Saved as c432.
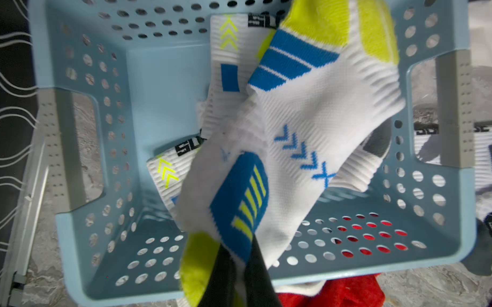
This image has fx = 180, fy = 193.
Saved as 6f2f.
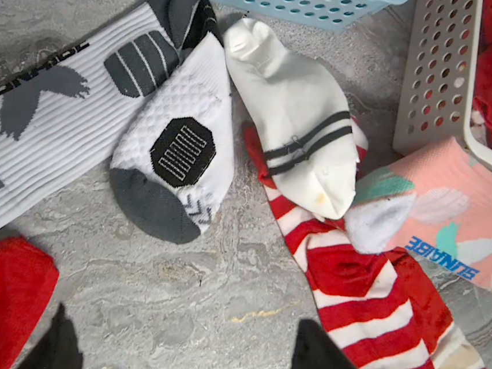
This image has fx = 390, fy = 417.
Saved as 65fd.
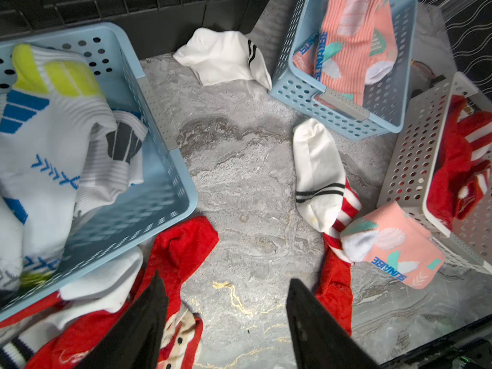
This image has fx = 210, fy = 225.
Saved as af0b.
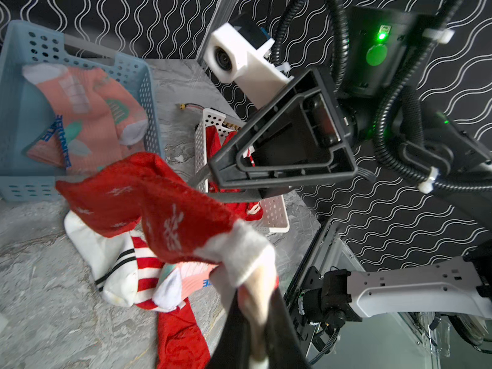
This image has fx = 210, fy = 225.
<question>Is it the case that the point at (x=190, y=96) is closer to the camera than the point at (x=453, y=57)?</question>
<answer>No.</answer>
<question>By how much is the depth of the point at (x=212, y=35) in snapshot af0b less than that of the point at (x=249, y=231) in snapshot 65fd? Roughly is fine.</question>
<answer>180 millimetres.</answer>
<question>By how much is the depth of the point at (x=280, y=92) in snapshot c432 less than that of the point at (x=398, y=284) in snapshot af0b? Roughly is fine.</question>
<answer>206 millimetres.</answer>
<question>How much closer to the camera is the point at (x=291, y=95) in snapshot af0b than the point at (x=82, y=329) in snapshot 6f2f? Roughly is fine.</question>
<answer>132 millimetres.</answer>
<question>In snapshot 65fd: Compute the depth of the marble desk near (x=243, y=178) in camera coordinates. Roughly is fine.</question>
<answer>324 millimetres.</answer>
